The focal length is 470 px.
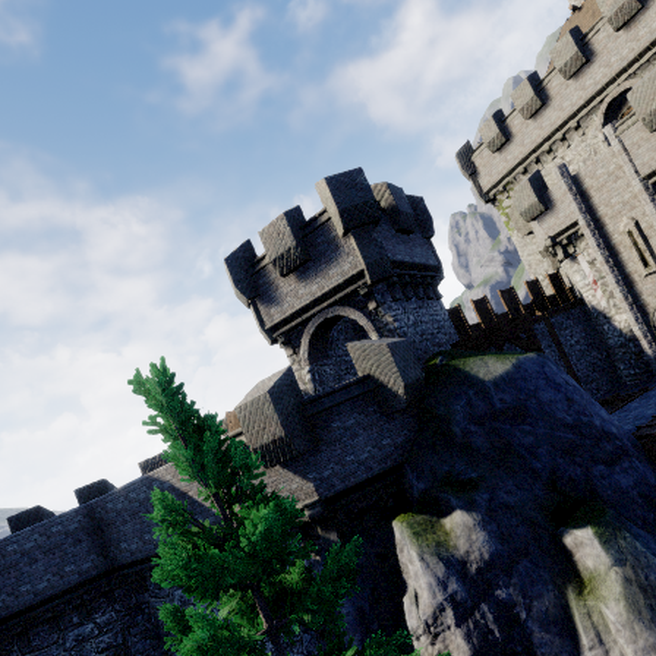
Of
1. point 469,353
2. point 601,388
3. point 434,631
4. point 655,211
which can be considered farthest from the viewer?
point 601,388

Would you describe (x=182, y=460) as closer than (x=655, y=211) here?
Yes

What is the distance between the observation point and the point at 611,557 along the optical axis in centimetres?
919

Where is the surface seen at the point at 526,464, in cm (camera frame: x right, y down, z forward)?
(512, 354, 1152)

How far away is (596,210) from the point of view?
71.6 feet

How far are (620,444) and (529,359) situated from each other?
341cm

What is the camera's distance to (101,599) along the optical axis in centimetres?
1759

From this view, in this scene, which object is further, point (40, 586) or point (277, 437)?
point (40, 586)

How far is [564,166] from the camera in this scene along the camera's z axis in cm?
2242

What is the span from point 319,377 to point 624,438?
10073 millimetres

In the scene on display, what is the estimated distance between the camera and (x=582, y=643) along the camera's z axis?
8.78 metres

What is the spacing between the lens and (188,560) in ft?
20.9

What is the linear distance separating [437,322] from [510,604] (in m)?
10.5

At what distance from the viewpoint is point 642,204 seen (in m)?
20.0

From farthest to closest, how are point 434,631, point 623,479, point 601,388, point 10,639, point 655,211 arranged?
point 601,388 > point 655,211 > point 10,639 > point 623,479 > point 434,631

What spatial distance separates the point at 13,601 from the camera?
16905 mm

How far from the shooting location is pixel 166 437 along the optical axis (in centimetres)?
761

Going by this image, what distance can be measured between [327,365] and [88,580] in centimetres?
1171

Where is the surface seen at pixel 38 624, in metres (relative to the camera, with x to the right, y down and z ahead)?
(-10.41, 10.81, 17.19)

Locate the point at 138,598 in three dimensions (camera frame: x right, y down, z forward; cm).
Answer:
(-704, 1018, 1756)

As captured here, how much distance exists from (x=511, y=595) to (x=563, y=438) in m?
4.60

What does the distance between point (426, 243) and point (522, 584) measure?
13439mm

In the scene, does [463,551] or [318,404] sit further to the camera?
[318,404]
